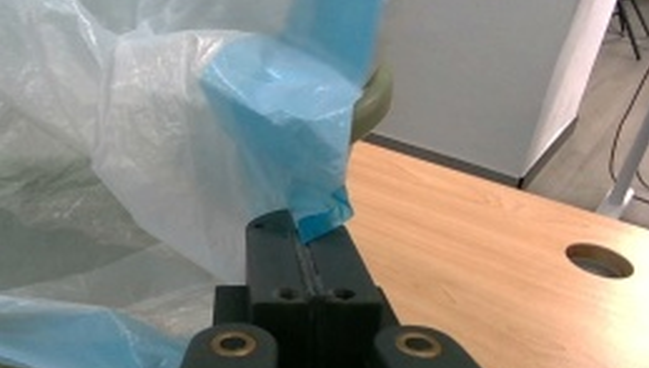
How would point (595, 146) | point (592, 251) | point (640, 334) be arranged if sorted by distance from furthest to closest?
point (595, 146) > point (592, 251) > point (640, 334)

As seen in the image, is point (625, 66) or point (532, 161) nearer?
point (532, 161)

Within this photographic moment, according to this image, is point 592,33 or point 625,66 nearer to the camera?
point 592,33

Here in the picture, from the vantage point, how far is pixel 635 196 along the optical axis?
2.020 metres

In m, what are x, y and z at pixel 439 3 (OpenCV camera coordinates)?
(0.351, -0.564, 1.830)

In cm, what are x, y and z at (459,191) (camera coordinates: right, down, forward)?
(13.1, 0.9, 56.5)

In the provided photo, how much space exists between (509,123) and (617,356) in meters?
1.579

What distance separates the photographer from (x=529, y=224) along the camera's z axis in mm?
522

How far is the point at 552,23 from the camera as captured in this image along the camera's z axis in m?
1.710

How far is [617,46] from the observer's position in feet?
13.161

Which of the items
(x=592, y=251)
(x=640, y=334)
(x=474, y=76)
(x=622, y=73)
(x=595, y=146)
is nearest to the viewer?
(x=640, y=334)

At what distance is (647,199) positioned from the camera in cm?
202.3

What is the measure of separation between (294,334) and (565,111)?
7.546ft

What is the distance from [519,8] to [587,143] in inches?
35.47

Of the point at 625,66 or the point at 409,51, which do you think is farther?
the point at 625,66

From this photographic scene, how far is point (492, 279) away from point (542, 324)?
2.08 inches

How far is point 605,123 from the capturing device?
263.9cm

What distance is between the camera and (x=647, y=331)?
0.402m

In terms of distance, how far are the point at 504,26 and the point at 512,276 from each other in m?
1.485

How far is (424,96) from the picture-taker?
77.46 inches

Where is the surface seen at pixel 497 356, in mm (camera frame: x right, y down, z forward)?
(109, 111, 361)

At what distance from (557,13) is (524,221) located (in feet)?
4.471

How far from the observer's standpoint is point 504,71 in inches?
71.51
